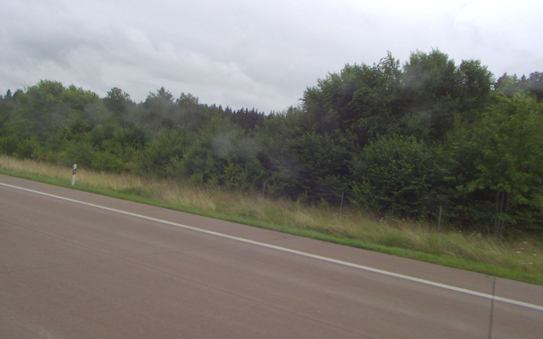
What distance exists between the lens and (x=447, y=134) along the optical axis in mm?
28396

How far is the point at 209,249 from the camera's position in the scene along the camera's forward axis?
8.06 meters

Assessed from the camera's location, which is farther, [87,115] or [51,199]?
[87,115]

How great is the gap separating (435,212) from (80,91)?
46.2 m

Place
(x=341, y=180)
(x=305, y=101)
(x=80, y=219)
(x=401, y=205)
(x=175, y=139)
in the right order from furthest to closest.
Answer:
1. (x=175, y=139)
2. (x=305, y=101)
3. (x=341, y=180)
4. (x=401, y=205)
5. (x=80, y=219)

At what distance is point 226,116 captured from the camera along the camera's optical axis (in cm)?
3484

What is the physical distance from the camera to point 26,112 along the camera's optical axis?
161ft

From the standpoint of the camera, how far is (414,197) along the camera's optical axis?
79.8 feet

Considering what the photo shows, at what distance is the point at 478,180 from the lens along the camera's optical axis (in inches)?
838

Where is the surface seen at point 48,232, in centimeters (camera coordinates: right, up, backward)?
(-421, -115, -750)

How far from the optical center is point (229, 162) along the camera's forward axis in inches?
1258

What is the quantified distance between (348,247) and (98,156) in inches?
1241

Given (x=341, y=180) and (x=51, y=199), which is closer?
(x=51, y=199)

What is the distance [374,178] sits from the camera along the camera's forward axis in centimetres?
2539

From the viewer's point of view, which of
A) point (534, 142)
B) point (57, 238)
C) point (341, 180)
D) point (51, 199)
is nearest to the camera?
point (57, 238)

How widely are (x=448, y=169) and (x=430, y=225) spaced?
346cm

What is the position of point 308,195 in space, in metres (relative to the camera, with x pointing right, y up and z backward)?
(2.45, -1.71, -27.60)

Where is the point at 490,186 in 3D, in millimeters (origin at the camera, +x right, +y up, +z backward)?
(11952, -918, -22954)

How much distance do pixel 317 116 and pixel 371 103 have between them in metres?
3.98

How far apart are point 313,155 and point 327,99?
15.4 ft

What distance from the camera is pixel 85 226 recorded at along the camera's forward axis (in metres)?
8.61

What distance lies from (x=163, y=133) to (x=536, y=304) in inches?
1421

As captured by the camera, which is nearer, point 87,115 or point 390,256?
point 390,256
